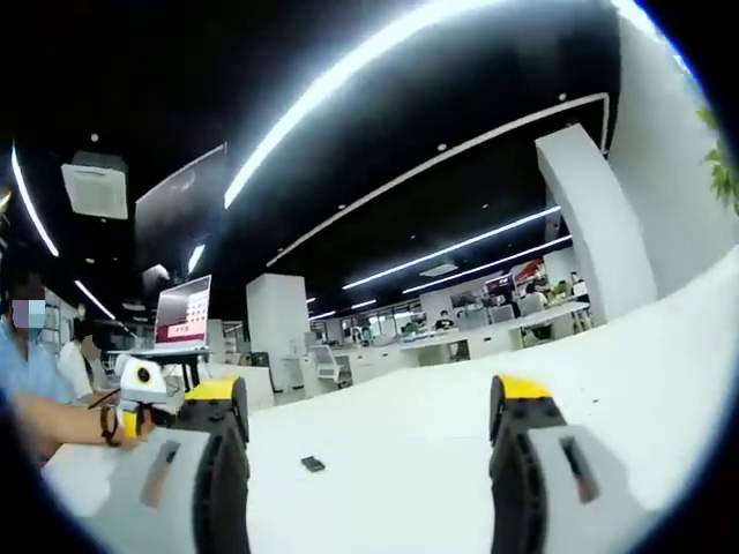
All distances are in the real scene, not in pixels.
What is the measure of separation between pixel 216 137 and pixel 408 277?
444.0cm

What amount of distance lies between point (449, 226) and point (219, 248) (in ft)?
14.019

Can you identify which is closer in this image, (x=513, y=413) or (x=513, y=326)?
(x=513, y=413)

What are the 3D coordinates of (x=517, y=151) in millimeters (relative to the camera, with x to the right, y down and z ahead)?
(2047, -1705, 2575)

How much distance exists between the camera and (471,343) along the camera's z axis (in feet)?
7.207

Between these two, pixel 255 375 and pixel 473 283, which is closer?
pixel 255 375

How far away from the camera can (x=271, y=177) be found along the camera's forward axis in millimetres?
2547

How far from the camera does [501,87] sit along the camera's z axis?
1612mm

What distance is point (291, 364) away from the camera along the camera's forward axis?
4507mm

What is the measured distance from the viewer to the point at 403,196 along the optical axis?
342.4 centimetres

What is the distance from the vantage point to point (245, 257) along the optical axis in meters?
4.253

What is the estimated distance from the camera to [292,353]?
462.5 cm

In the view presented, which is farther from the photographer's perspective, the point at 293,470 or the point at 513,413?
the point at 293,470

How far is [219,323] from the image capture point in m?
4.919

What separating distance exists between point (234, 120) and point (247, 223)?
1860mm

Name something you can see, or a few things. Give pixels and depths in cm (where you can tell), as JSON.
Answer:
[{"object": "monitor", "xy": [185, 314], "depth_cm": 65.5}, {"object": "table", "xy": [647, 346]}]

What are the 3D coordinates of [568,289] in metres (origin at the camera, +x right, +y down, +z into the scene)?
(4.413, 0.294, 4.052)

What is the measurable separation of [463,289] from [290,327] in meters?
3.872
